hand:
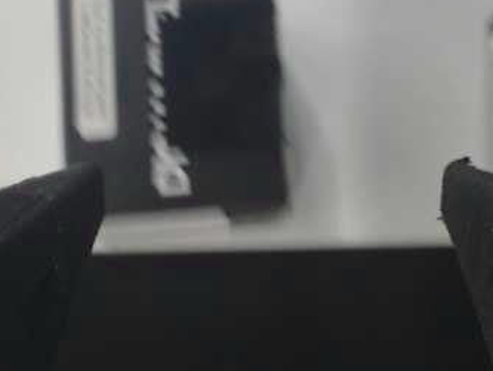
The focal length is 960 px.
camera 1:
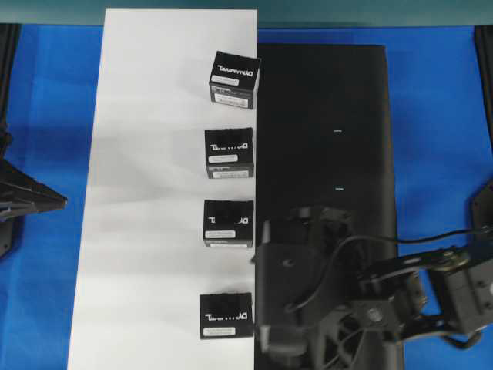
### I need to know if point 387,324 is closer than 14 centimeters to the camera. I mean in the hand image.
no

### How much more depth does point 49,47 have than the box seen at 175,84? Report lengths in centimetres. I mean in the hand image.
6.0 centimeters

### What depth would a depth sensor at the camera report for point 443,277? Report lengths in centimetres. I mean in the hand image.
26.0 centimeters

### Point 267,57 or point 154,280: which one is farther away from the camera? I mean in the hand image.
point 154,280

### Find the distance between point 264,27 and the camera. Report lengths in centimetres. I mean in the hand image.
20.9 centimeters

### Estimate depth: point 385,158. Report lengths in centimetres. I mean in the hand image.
26.4 centimeters

